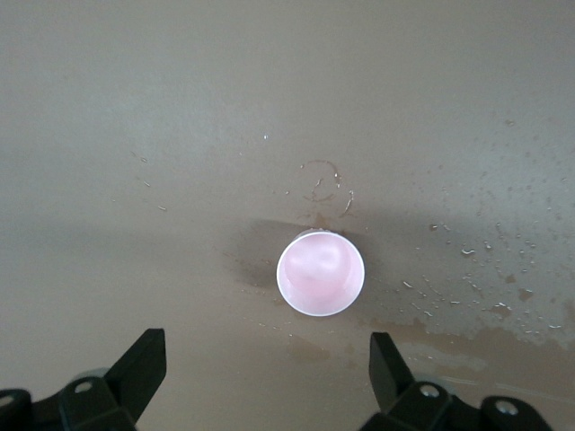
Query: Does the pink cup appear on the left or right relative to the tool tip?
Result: Right.
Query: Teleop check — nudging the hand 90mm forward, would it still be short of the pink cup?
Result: Yep.
